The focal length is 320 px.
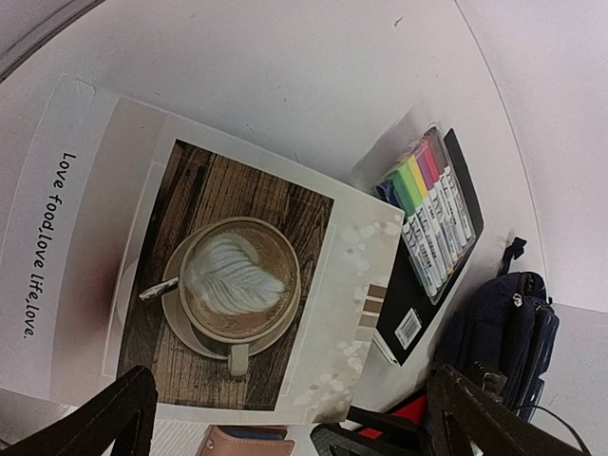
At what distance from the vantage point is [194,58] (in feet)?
0.625

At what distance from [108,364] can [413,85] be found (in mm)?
359

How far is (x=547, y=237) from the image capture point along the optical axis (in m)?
0.651

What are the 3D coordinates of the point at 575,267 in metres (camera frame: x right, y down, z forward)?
(0.753, 0.122, 0.641)

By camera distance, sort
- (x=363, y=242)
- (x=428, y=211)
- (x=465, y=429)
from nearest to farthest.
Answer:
(x=465, y=429) < (x=363, y=242) < (x=428, y=211)

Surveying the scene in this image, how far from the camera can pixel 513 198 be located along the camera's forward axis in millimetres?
489

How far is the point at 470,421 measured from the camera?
0.066 meters

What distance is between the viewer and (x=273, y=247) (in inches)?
6.70

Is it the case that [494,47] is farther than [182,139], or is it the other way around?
[494,47]

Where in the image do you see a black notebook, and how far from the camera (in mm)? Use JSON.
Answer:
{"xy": [395, 309], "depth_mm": 282}

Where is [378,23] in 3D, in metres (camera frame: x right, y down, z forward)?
(0.085, -0.205, 0.283)

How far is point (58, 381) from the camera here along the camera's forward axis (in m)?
0.116

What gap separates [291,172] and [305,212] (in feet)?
0.077

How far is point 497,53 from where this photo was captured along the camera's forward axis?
0.436 metres

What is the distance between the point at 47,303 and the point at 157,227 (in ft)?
0.217

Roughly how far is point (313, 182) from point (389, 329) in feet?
0.572

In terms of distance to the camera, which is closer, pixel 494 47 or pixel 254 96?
pixel 254 96

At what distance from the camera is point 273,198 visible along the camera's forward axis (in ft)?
0.558
